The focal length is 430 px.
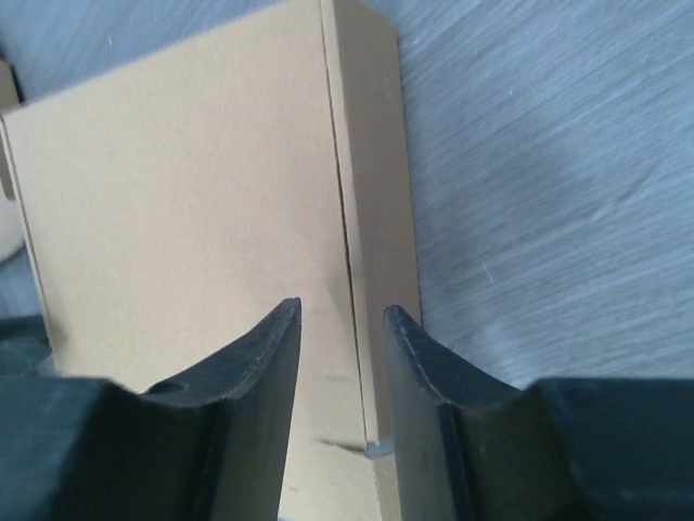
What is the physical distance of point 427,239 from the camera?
21.2 centimetres

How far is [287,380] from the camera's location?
4.86 inches

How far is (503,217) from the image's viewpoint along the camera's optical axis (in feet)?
0.630

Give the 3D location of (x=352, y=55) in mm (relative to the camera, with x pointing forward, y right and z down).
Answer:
(164, 2, -79)

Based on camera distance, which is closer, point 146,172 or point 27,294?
point 146,172

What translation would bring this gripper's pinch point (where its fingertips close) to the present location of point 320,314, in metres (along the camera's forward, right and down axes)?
(0.024, -0.009, 0.004)

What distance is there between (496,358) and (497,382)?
135mm

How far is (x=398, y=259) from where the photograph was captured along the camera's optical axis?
0.196 meters

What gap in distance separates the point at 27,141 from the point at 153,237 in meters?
0.126

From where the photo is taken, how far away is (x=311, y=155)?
0.164 m

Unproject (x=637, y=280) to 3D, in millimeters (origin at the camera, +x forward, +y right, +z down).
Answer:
(171, 117, 8)

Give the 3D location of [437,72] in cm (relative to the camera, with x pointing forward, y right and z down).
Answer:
(19.4, 4.1, -8.6)

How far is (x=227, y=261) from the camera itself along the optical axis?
0.199 metres

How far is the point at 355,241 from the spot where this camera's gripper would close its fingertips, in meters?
0.031

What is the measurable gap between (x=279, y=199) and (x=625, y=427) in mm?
157

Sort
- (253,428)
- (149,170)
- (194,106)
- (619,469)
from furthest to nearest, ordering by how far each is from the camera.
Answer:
1. (149,170)
2. (194,106)
3. (253,428)
4. (619,469)

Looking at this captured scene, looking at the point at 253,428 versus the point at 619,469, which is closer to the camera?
the point at 619,469

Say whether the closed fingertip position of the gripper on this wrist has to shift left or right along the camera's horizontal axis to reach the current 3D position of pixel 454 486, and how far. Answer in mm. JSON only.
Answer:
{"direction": "right", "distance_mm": 18}

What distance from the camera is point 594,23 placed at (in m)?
0.162

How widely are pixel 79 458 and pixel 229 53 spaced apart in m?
0.178

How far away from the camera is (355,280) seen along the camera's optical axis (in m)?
0.162

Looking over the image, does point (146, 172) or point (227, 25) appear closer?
point (227, 25)

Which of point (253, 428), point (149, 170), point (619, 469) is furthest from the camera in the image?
point (149, 170)

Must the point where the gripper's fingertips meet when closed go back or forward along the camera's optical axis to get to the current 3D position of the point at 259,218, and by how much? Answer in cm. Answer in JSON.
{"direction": "forward", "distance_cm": 3.4}

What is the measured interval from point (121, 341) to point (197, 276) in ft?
0.282

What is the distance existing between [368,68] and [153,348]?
18.8cm

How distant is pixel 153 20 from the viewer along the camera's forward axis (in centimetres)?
27.6
